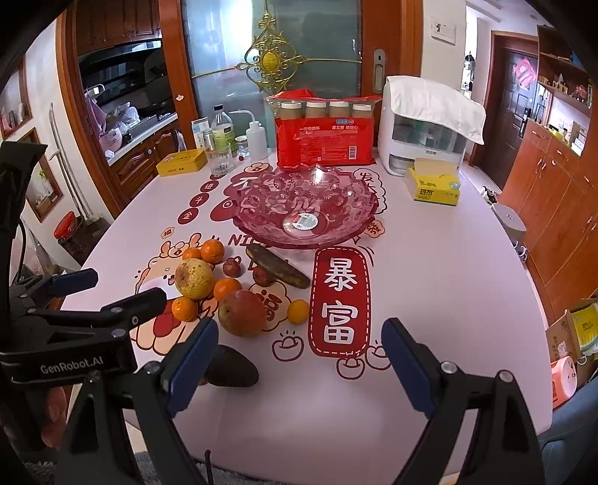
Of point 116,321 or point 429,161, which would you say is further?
point 429,161

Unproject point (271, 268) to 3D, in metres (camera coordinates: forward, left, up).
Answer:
(0.341, 0.043, -0.017)

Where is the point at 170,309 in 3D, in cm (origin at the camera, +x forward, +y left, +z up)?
(34.5, 22.5, -9.2)

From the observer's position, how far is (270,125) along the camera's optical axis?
0.73m

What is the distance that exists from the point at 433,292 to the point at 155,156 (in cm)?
193.9

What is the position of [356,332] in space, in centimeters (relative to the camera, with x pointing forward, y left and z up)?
(31.4, -8.2, -11.0)

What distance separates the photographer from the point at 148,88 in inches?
57.60

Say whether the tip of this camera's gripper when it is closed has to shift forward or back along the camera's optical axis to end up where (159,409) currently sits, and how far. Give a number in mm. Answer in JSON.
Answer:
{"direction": "back", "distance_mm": 78}

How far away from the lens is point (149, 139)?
4.256ft

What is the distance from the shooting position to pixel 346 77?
22.03 inches

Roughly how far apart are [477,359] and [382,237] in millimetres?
296

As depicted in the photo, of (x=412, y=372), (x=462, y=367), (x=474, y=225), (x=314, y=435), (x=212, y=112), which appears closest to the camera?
(x=412, y=372)

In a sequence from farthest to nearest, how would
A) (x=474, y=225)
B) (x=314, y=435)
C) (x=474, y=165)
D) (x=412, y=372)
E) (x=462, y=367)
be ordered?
(x=474, y=165), (x=474, y=225), (x=462, y=367), (x=314, y=435), (x=412, y=372)

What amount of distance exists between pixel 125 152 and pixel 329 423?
68.89 inches

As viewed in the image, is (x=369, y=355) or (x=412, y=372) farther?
(x=369, y=355)

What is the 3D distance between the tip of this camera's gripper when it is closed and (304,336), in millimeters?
200

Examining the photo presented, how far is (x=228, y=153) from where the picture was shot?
61.2 centimetres

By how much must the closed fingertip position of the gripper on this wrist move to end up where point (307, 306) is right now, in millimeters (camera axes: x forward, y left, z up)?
(192, -9, -34)

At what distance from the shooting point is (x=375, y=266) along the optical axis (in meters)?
0.39

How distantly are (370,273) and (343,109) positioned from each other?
1.496ft

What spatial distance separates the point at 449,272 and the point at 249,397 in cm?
40.5

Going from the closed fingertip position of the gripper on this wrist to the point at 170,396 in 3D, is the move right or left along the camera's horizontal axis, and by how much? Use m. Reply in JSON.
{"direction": "left", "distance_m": 0.048}

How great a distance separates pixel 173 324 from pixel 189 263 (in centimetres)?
10.9

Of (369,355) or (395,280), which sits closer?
(369,355)

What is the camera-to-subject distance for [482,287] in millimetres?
343

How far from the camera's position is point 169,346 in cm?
30.0

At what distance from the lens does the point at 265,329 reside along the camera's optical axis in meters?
0.32
